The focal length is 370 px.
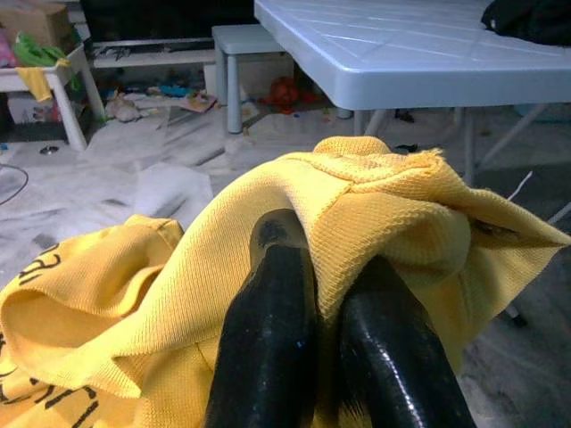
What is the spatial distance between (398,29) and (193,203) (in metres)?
0.896

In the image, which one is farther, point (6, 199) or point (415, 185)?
point (6, 199)

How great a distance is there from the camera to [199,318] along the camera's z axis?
100 mm

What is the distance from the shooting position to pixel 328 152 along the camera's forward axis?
3.85 inches

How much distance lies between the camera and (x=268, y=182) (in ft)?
0.325

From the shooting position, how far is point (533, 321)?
0.950 m

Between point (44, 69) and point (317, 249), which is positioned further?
point (44, 69)

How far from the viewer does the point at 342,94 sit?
1.324 ft

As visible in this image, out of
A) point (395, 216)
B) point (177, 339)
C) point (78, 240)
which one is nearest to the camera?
point (395, 216)

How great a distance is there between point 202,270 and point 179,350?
0.025 metres

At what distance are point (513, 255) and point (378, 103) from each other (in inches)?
13.19

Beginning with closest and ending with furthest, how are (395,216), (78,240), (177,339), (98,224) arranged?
1. (395,216)
2. (177,339)
3. (78,240)
4. (98,224)

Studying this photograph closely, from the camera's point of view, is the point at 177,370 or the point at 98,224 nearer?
the point at 177,370

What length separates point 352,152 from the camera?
0.099 meters

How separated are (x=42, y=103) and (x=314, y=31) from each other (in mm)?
1369

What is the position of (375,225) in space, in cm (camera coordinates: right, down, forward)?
(1.5, 0.2, 6.2)

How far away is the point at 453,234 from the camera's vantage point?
0.251 ft

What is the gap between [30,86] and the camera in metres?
1.345

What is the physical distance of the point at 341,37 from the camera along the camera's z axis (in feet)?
1.760

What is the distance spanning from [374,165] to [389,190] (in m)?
0.012

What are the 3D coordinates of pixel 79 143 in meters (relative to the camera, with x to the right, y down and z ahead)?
(-0.868, -0.309, 1.501)

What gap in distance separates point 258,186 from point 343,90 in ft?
1.100

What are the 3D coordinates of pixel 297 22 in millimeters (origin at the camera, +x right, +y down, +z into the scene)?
(19, -340, 626)
